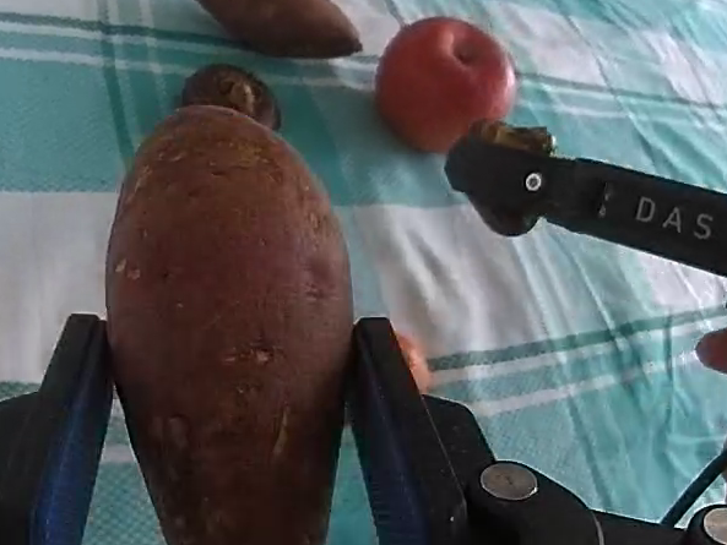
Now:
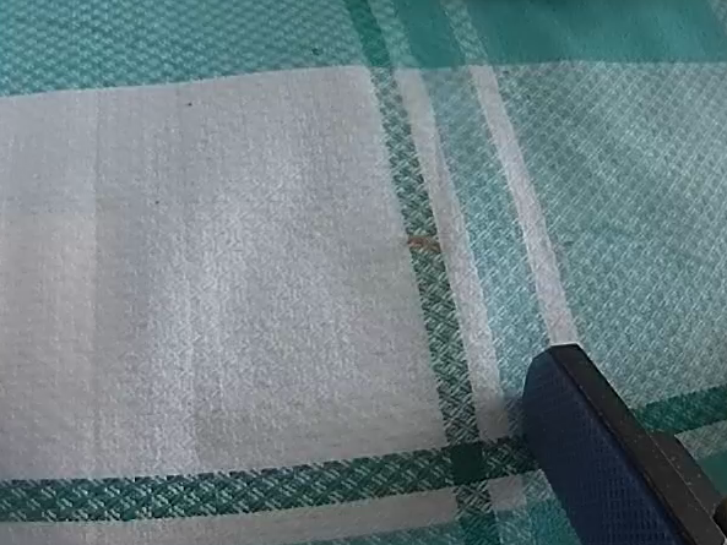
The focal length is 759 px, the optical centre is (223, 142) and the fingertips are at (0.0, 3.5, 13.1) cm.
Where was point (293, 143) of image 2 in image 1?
[90, 232]
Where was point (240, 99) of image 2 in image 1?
[64, 206]
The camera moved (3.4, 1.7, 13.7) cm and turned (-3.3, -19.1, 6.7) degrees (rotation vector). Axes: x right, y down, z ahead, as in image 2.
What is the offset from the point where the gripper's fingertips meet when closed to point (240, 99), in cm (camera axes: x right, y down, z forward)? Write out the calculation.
Same point in image 1: (64, 206)
Lens distortion: small
Corrected for the turn = (64, 206) rotated by (3.3, 19.1, -6.7) degrees = (325, 164)
Parallax in x = 325 - 240 = 85 px
Pixels from centre = 325 - 223 = 102 px
Depth = (focal length × move right - pixels from centre × move ahead) / parallax = (759 × 3.4 - 102 × 13.7) / 85 = (2580.6 - 1397.4) / 85 = 1183.2 / 85 = 13.9 cm
Right of the camera = (x - centre x) × depth / focal length = (240 - 223) × 13.9 / 759 = 0.3 cm
Down from the camera = (y - centre y) × depth / focal length = (99 - 142) × 13.9 / 759 = -0.8 cm
From the fingertips = (right, down, depth) - fingertips = (0.3, -0.8, 13.9) - (0.0, 3.5, 13.1) = (0.3, -4.3, 0.8) cm
Between the fingers? no
